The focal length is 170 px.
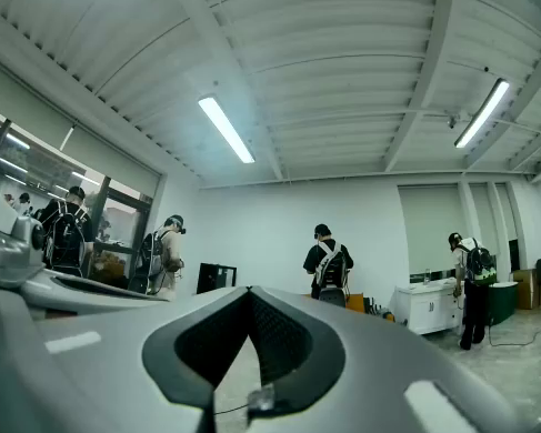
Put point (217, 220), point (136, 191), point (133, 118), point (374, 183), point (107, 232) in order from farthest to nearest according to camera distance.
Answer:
point (217, 220), point (374, 183), point (136, 191), point (107, 232), point (133, 118)

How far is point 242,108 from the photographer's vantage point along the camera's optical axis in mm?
1763

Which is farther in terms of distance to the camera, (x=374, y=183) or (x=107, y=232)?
(x=374, y=183)

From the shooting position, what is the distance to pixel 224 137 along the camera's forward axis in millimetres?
1739

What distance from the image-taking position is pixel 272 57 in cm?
116.7

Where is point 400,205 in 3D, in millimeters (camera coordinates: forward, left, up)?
(2587, -2262, 157)

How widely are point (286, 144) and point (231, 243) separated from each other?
204.0 centimetres

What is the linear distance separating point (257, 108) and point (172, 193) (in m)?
2.245

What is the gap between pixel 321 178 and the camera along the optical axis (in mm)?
2898

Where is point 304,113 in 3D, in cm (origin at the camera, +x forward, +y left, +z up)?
(182.3, -44.0, 122.8)

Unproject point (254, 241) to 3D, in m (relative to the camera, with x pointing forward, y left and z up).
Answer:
(3.080, 0.283, -0.465)

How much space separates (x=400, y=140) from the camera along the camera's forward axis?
6.186 feet

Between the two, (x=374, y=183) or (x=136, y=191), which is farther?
(x=374, y=183)

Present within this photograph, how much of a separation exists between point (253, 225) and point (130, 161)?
2520 millimetres

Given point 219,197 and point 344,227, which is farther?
point 219,197

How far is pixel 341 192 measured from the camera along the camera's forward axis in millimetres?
2933

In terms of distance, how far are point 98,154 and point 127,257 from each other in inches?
71.06

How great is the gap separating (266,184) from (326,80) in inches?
86.96

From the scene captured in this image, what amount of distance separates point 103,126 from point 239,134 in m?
1.948

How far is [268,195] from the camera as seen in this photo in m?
3.280

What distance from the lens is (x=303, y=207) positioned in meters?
3.045

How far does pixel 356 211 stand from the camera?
277.9cm

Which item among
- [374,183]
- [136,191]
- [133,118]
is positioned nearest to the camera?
[133,118]
